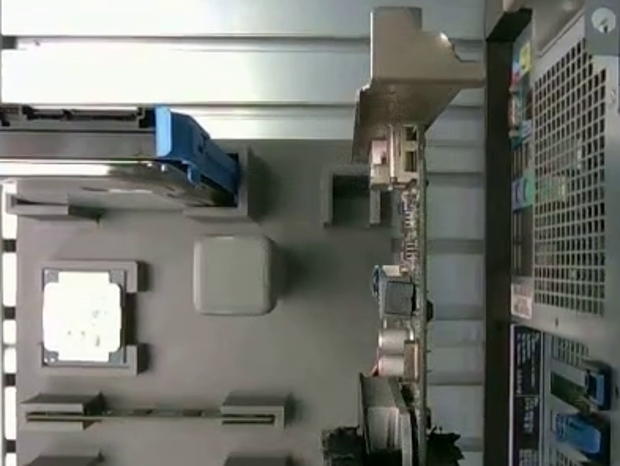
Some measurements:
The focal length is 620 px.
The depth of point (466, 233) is 14.3 inches.
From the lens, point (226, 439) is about 14.1 inches away.
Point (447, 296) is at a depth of 14.3 inches.
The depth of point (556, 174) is 10.9 inches.
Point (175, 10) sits 15.1 inches from the camera.
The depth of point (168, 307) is 14.4 inches.
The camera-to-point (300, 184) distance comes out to 14.5 inches.
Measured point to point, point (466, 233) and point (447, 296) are 1.5 inches apart.
